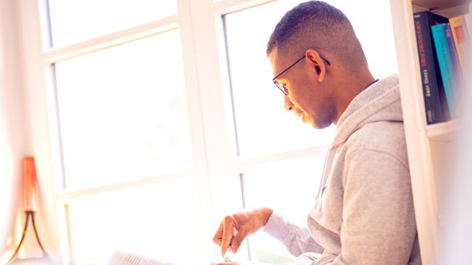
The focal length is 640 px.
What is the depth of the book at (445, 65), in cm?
126.3
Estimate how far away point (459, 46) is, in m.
1.285
